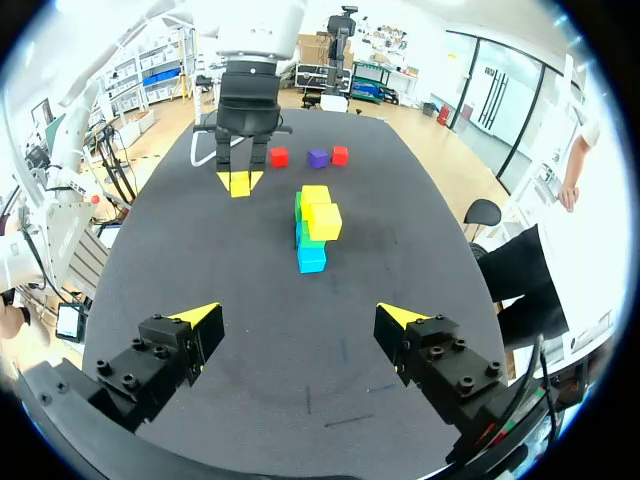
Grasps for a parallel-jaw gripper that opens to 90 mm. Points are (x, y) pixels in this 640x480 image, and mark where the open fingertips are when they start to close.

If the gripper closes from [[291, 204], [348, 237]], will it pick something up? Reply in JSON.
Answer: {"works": true}

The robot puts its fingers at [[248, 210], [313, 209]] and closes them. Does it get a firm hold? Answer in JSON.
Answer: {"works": false, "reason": "finger_hits_object"}

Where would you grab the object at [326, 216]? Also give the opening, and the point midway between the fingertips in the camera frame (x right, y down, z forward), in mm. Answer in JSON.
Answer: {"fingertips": [[283, 222], [350, 222]], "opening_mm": 82, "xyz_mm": [13, -12, 252]}

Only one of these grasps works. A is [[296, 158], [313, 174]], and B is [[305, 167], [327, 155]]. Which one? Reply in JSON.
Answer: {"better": "B", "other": "misses"}

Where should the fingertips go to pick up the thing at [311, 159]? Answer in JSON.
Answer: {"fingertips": [[304, 159], [330, 162]]}

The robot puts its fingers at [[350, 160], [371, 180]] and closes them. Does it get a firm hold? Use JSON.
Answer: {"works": false, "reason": "misses"}

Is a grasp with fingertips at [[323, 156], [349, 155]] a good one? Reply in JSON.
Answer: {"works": true}

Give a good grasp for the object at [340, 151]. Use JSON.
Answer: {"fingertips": [[327, 157], [350, 160]]}

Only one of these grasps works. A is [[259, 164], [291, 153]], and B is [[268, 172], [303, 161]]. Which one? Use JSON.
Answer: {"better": "A", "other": "misses"}

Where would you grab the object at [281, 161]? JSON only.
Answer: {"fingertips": [[266, 160], [292, 160]]}

